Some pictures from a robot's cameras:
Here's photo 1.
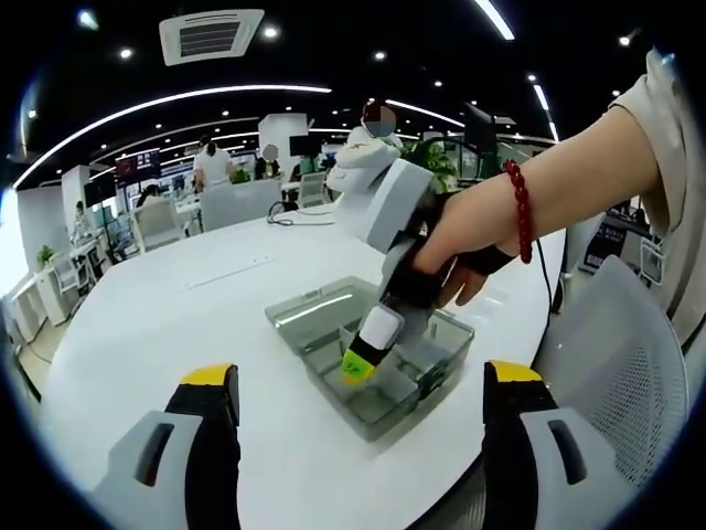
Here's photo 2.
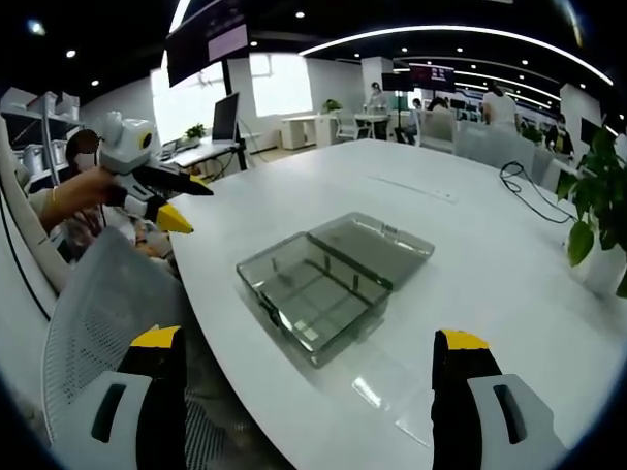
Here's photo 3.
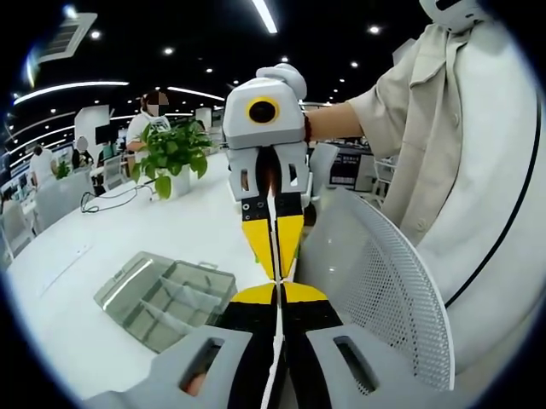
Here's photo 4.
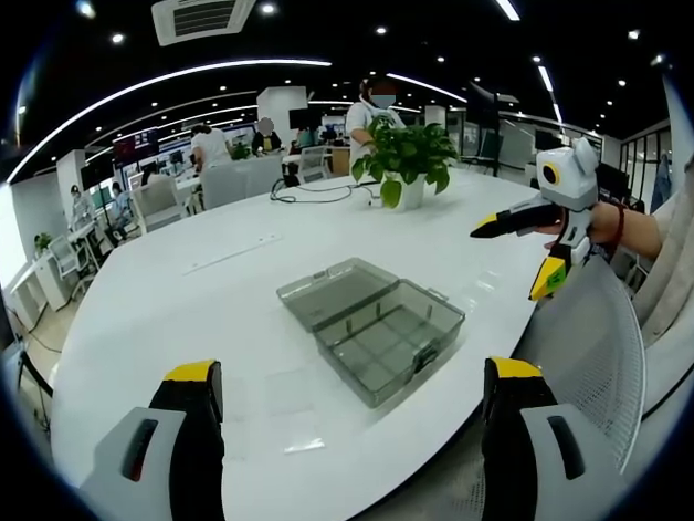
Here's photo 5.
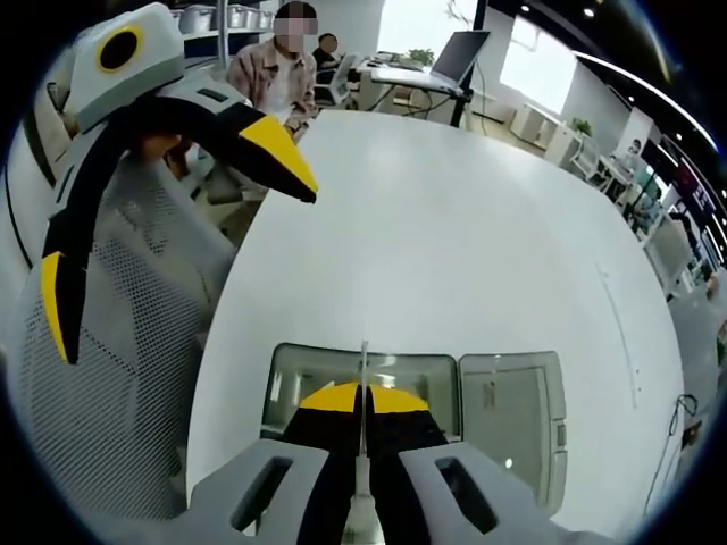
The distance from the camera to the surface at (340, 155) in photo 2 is 0.90 m.
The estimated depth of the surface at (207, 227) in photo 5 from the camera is 0.20 m.
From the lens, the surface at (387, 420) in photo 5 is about 0.07 m away.
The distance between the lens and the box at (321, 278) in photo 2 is 0.30 m.
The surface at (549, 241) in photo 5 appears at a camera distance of 0.30 m.
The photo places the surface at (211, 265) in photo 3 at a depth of 0.32 m.
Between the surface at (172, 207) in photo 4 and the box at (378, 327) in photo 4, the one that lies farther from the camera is the surface at (172, 207) in photo 4.
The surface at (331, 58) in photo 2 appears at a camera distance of 4.65 m.
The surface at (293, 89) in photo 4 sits 4.47 m from the camera.
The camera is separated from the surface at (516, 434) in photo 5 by 0.13 m.
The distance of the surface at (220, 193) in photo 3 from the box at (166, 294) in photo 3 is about 0.51 m.
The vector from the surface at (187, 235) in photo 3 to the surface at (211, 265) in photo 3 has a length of 0.14 m.
